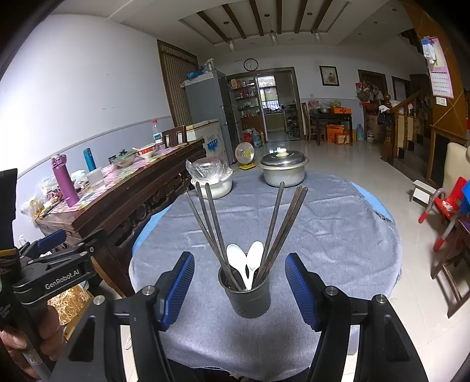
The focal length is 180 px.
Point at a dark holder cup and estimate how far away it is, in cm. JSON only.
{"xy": [253, 303], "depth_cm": 25.3}
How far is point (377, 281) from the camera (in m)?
0.268
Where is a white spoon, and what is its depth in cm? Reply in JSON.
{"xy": [235, 256], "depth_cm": 28.6}
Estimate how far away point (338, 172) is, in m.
2.172
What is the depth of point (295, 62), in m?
3.307
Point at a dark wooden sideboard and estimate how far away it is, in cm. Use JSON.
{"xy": [124, 208], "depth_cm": 54.2}
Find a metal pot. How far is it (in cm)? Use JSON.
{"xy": [284, 164], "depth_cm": 66.5}
